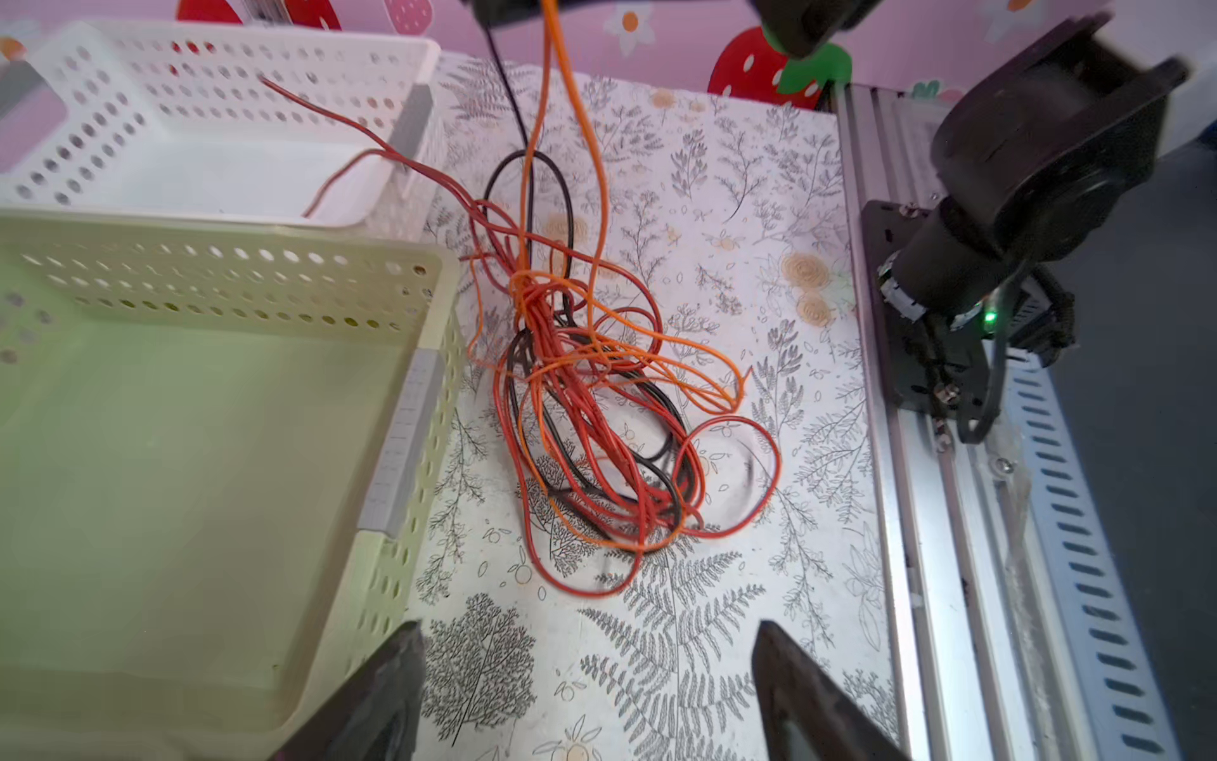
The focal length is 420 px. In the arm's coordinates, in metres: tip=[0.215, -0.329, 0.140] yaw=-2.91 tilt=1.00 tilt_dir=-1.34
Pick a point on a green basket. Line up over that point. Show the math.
Green basket: pixel (230, 371)
Spot straight below the gripper: (585, 657)
Gap right in the image ~ -0.237 m
Gap up in the image ~ 0.158 m
Image right, in the arm's axes = (cos(yaw), sin(yaw)) = (cos(-2.91), sin(-2.91)) = (-0.973, -0.230)
Image up, in the arm's axes = (-sin(yaw), cos(yaw)) = (0.230, -0.973)
Move = gap right * image right + gap up * image up = -0.237 * (-0.973, -0.230) + 0.158 * (0.230, -0.973) = (0.267, -0.099) m
Target = tip + move = (0.215, -0.329) + (0.267, -0.099) = (0.482, -0.428) m
Distance to move = sqrt(0.267**2 + (-0.099)**2) = 0.285 m
Lined up already (within 0.02 m)? 0.285 >= 0.02, so no
